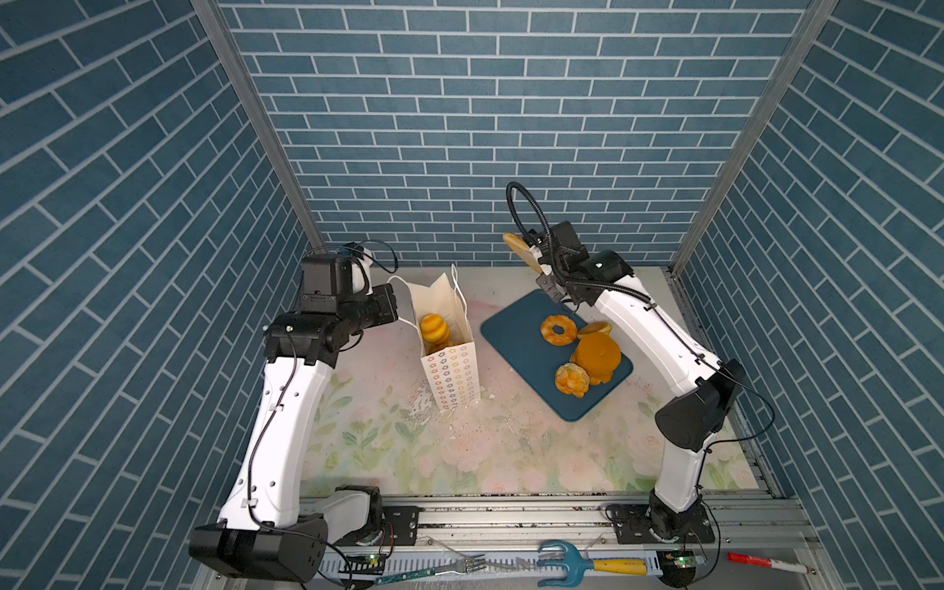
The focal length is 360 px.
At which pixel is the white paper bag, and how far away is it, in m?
(448, 348), 0.724 m
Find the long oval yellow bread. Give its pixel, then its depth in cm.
(435, 332), 89.7 cm
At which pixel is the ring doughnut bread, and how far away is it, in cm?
(571, 330), 104.7 cm
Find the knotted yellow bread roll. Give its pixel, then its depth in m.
(572, 378), 0.893 m
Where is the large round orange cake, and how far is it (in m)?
(599, 354), 0.923 m
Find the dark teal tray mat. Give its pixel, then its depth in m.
(516, 330), 1.069 m
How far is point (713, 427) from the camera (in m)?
0.523
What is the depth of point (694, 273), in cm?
119.5
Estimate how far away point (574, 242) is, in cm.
61.8
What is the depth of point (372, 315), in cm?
60.4
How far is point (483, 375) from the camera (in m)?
0.988
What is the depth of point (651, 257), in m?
1.263
